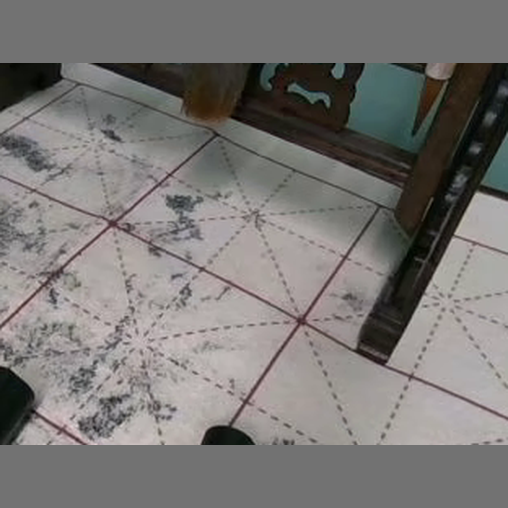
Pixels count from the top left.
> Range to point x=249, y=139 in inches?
14.8 inches
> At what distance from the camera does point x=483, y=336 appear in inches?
11.3 inches
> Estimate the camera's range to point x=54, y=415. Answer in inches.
8.8 inches
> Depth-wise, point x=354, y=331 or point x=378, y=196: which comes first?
point x=354, y=331
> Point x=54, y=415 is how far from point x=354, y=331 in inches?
5.1 inches
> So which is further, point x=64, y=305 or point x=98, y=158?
point x=98, y=158
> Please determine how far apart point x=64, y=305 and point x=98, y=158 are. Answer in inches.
4.3 inches
